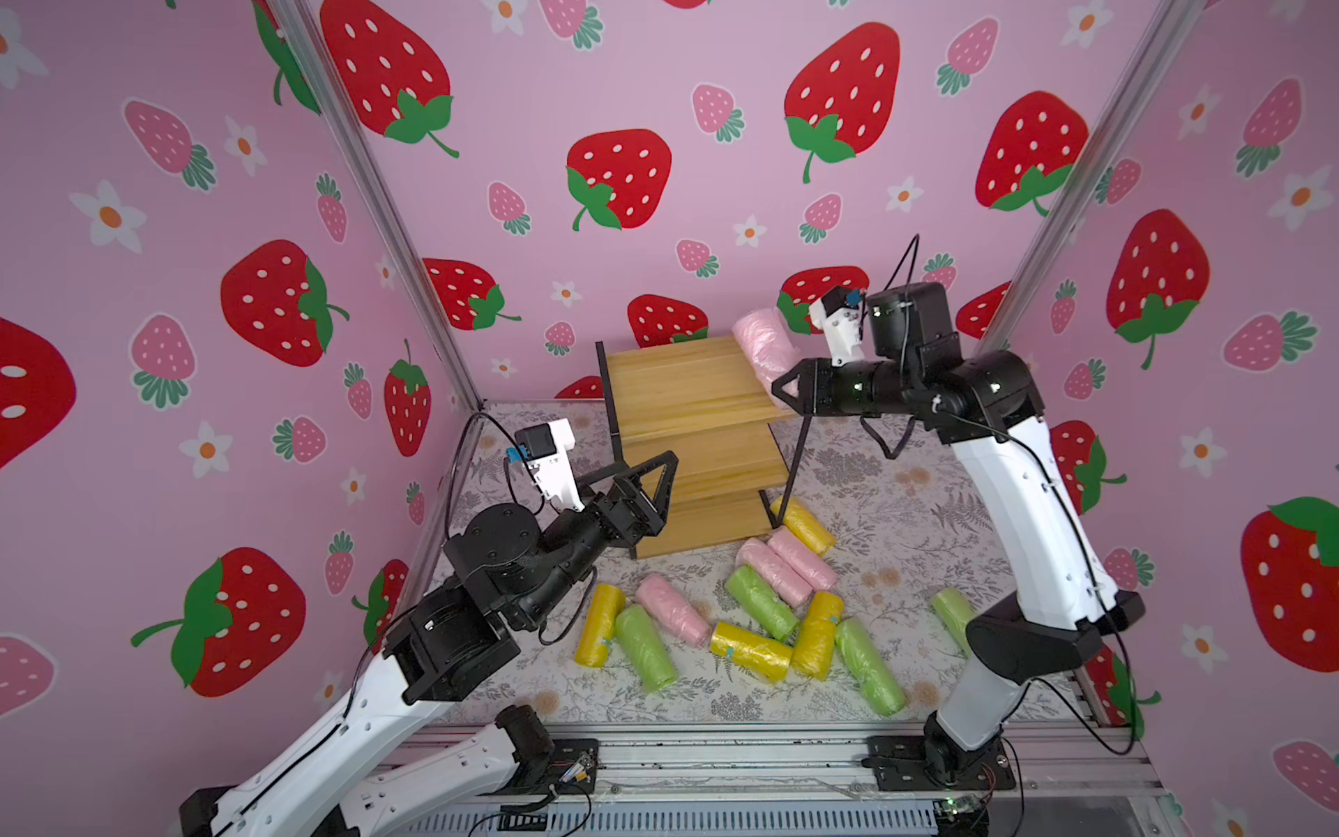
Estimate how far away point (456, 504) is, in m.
1.063
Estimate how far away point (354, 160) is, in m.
0.813
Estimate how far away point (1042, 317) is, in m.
0.986
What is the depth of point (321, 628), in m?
0.720
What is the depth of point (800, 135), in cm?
82.7
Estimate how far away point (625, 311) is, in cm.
109.0
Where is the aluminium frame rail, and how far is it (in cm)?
(654, 780), 74.6 cm
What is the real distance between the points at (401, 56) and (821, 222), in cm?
71.0
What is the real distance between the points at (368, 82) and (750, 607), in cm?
102.0
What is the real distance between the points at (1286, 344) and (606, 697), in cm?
98.6
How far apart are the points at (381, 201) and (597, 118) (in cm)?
39.3
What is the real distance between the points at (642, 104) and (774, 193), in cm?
26.2
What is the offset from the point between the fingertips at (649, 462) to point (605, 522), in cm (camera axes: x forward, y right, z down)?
-8.3, -3.5, 5.6
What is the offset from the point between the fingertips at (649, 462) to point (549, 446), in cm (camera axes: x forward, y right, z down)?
-8.2, -8.8, -1.7
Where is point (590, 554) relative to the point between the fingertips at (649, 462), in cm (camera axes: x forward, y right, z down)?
-8.1, -5.0, 8.6
